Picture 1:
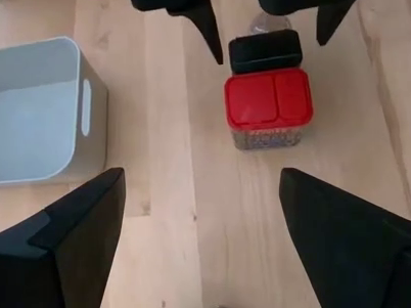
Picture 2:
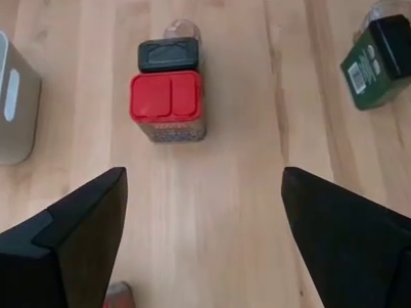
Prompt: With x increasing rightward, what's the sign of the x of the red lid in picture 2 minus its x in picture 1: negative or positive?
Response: Negative.

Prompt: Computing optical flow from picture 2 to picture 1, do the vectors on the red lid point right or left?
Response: Right.

